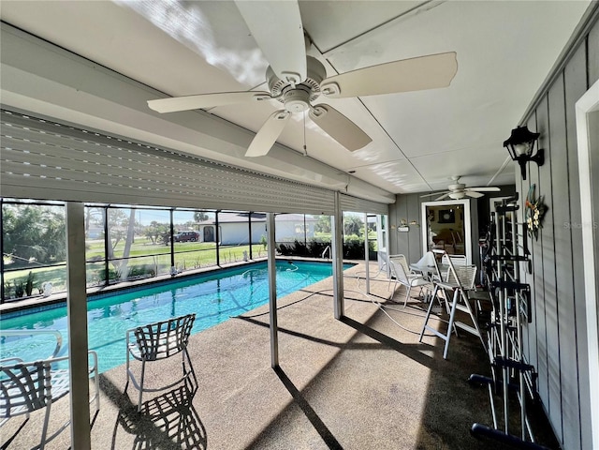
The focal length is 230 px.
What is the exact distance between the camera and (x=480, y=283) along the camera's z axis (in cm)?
608

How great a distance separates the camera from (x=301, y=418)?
78.5 inches

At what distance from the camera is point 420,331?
139 inches

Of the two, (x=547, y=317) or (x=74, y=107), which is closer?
(x=74, y=107)

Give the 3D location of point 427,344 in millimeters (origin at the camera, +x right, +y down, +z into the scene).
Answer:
(1727, 1613, 3137)

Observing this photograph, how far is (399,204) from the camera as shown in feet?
23.7

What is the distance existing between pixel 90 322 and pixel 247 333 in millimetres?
4455

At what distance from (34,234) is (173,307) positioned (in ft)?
11.2

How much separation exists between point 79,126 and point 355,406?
3.00 metres

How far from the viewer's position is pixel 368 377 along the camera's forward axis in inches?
98.6

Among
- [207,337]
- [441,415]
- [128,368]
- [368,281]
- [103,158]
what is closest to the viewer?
[103,158]

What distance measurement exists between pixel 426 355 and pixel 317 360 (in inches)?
53.1

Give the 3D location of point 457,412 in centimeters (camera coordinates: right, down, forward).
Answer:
(138, 163, 202)

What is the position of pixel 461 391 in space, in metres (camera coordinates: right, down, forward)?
(1.58, 1.62, 2.26)

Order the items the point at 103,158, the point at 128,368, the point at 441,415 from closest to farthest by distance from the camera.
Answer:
the point at 103,158 → the point at 441,415 → the point at 128,368

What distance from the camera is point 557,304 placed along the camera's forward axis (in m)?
1.58

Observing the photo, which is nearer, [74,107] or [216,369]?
[74,107]

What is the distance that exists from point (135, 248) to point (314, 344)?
9.56m

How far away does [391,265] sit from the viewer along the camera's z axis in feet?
16.7

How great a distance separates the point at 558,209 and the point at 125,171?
2.93 metres

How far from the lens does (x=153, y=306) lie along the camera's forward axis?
620 centimetres

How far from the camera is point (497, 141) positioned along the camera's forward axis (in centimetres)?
262
